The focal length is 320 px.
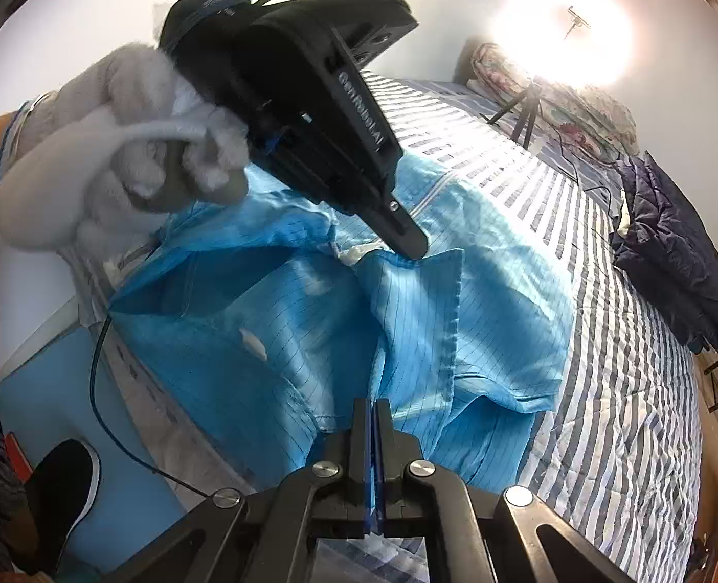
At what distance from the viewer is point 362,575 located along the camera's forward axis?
0.370 ft

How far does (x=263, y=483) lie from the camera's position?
129 millimetres

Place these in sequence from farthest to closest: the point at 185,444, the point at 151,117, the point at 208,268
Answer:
the point at 208,268
the point at 185,444
the point at 151,117

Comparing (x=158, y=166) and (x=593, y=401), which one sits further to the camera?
(x=593, y=401)

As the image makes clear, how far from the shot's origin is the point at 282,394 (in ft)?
0.433

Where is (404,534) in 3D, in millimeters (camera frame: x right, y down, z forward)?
(11, 60, 60)

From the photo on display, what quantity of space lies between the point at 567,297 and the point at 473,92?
1.198 m

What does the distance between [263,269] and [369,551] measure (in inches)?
6.93

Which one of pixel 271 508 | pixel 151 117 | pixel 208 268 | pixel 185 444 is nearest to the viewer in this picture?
pixel 271 508

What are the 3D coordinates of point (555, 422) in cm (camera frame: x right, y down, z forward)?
(15.4, 9.9, 19.3)

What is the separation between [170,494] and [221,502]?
11.0 centimetres

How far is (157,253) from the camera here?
17.6cm

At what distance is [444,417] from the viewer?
0.452ft

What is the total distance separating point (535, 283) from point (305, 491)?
0.742 feet

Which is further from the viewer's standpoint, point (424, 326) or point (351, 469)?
point (424, 326)

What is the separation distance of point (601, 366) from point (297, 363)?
29.9 cm

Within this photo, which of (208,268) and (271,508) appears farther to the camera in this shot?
(208,268)

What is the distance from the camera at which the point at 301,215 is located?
0.190 metres

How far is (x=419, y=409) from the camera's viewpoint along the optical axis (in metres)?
0.136

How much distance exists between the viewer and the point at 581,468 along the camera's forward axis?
0.560 feet

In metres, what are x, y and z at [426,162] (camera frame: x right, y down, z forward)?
(0.068, -0.133, 0.296)

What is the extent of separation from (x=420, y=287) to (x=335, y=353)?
64 millimetres

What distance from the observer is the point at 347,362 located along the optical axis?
152 millimetres
